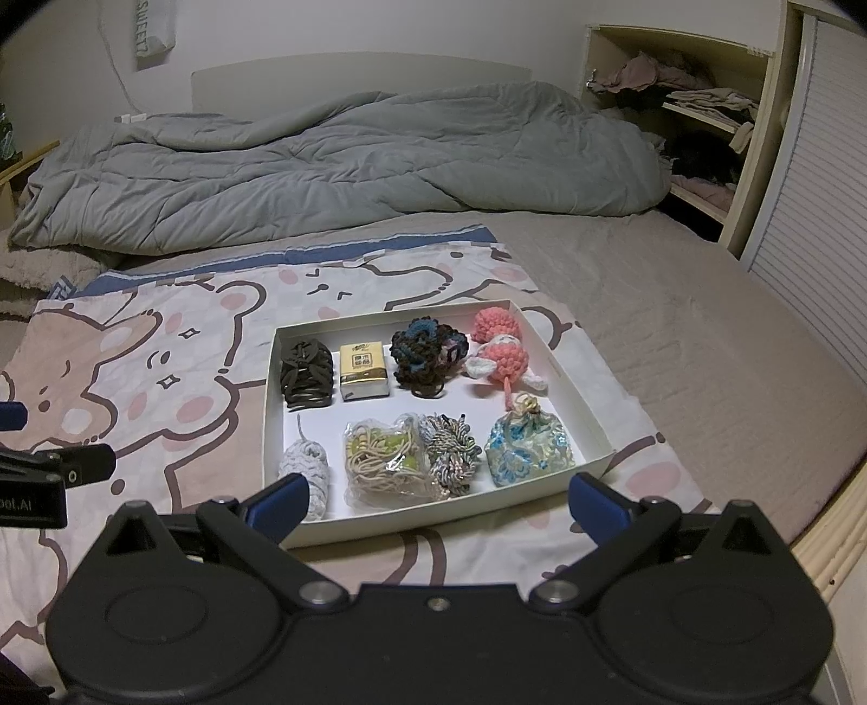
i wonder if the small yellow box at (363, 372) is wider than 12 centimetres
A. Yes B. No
B.
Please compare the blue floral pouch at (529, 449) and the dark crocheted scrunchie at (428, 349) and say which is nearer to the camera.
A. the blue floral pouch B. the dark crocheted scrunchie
A.
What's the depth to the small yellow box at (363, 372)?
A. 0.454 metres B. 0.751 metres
A.
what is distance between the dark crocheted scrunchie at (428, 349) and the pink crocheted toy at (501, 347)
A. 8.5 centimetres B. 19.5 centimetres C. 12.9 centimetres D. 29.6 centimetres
A.
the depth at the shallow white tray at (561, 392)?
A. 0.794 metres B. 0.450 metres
B.
